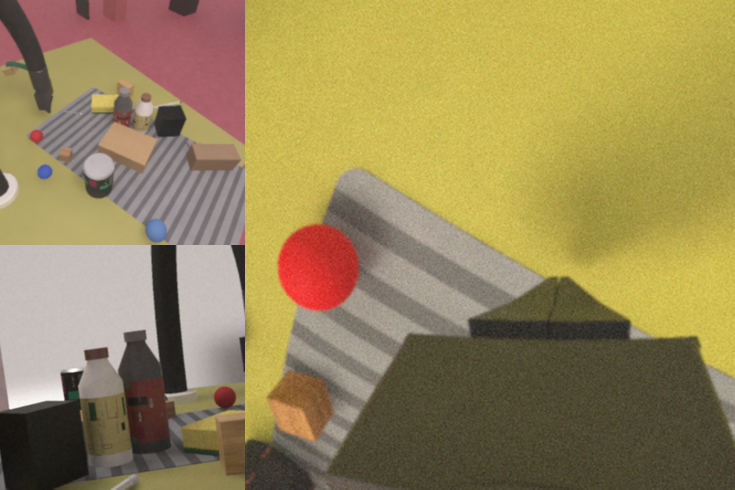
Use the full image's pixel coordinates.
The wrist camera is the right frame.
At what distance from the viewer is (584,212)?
17.0cm

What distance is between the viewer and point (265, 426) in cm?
28.3

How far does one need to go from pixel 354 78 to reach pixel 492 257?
10.3cm

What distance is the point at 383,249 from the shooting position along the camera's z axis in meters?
0.193

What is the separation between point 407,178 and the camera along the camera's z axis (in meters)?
0.178

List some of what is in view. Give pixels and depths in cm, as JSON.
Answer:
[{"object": "cube", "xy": [300, 405], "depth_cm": 21.6}, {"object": "ball", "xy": [319, 267], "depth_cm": 16.2}]

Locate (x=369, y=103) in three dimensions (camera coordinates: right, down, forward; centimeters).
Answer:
(-5.6, -6.1, 16.9)

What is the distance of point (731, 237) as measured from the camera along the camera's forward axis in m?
0.162

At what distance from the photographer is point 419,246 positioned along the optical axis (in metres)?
0.189

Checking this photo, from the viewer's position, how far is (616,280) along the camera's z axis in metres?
0.180

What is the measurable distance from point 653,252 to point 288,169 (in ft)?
0.599

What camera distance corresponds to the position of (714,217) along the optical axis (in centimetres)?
16.0

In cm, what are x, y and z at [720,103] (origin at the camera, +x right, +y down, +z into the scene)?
(9.4, -5.9, 14.1)
